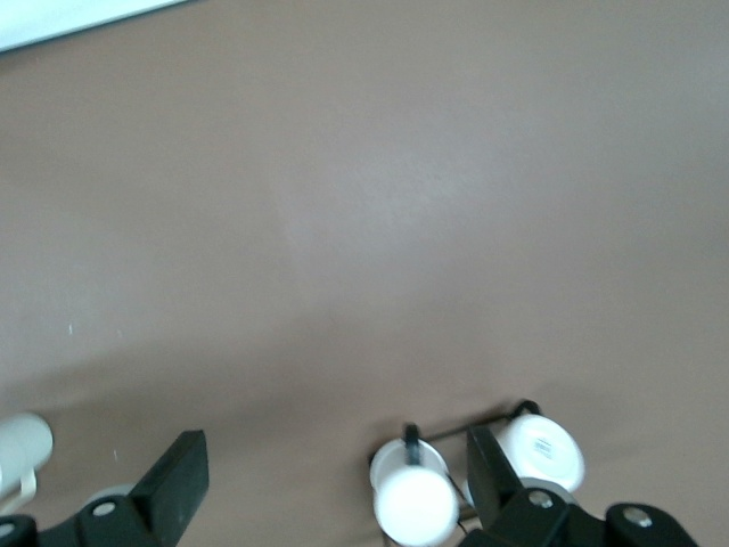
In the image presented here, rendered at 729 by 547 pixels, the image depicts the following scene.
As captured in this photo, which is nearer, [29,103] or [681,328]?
[29,103]

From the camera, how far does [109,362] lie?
1.962ft

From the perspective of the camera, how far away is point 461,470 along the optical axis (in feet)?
2.06

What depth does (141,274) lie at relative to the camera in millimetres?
592

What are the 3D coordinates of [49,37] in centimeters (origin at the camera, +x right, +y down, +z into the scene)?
(-41.0, -30.7, 56.4)

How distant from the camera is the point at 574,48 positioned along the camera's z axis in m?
0.59

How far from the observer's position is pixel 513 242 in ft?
2.00

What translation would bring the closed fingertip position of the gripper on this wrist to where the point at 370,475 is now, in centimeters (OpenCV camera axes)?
(1.5, 21.3, 43.5)

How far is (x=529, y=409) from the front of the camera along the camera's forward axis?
0.55 metres

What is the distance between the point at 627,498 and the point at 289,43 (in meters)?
0.80

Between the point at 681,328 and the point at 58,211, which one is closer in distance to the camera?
the point at 58,211

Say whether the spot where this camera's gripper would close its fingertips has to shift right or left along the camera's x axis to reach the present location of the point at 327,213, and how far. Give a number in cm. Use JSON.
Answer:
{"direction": "left", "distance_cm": 4.3}

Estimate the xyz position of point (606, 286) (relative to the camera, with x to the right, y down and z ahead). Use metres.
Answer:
(0.337, 0.016, 0.618)

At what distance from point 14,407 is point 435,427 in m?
0.58

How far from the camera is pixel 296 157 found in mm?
590

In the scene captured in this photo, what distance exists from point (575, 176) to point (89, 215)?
662mm

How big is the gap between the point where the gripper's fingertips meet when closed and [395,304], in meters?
0.45

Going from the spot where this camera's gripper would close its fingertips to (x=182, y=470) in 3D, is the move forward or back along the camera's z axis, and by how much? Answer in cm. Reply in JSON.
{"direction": "back", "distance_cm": 3.5}

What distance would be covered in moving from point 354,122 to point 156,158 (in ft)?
0.88

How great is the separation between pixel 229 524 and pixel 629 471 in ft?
1.91

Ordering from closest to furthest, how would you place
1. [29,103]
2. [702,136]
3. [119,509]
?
[119,509]
[29,103]
[702,136]

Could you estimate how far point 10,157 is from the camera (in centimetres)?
57.5

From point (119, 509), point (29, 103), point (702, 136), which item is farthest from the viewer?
point (702, 136)

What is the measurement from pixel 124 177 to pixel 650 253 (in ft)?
2.40

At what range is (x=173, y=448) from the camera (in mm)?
135

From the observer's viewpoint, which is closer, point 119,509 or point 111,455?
point 119,509

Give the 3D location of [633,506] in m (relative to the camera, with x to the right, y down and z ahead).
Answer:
(0.059, 0.052, 0.097)
